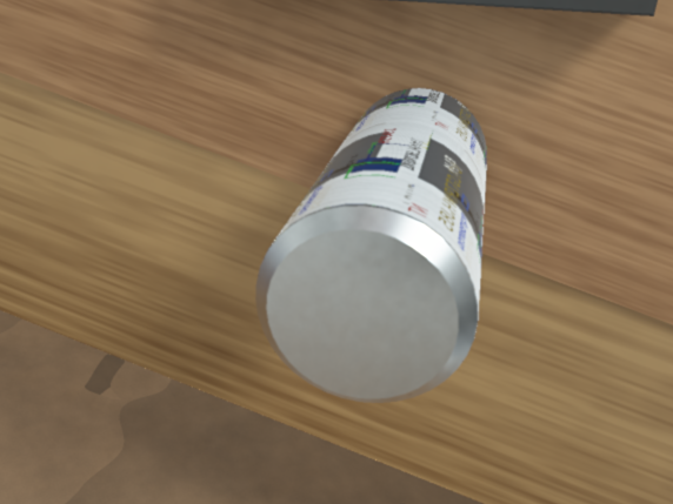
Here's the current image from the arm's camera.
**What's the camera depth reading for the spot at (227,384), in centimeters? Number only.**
35.6

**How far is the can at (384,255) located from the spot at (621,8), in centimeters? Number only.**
13.0

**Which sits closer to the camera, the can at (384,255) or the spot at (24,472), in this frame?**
can at (384,255)

